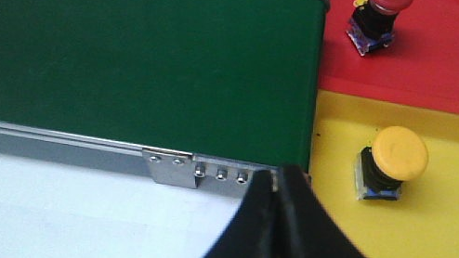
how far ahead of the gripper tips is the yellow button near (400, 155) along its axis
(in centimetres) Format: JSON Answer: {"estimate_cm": 17.4}
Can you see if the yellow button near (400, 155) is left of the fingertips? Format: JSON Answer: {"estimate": false}
